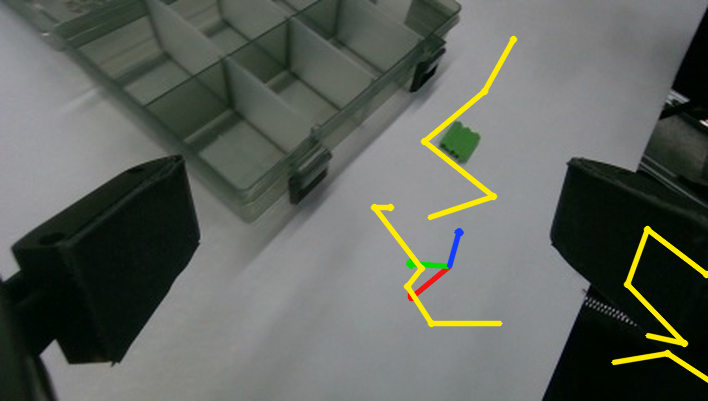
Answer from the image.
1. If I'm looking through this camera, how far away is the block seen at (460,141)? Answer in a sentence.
The depth at the block seen at (460,141) is 23.6 centimeters.
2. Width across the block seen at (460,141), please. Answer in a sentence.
The block seen at (460,141) is roughly 2.2 centimeters across.
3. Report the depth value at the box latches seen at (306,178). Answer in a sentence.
The estimated depth of the box latches seen at (306,178) from the camera is 17.9 centimeters.
